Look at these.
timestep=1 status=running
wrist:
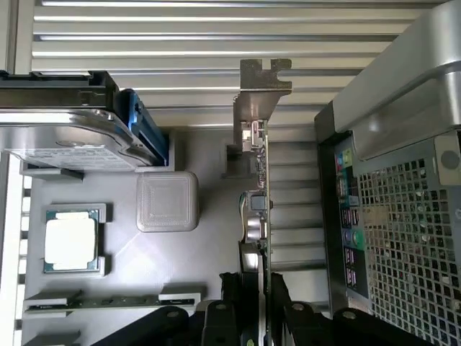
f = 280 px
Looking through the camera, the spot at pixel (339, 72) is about 30.7 centimeters away.
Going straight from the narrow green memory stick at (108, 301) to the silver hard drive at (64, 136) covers 16.0 centimeters.
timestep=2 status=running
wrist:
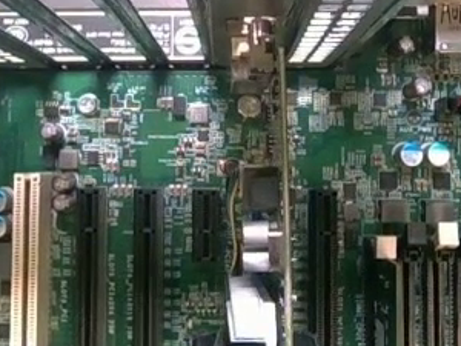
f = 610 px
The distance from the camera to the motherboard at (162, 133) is 21.9 centimeters.
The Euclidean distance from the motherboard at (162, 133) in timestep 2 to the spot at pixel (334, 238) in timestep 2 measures 7.2 centimeters.
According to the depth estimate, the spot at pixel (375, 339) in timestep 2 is 21.9 centimeters from the camera.
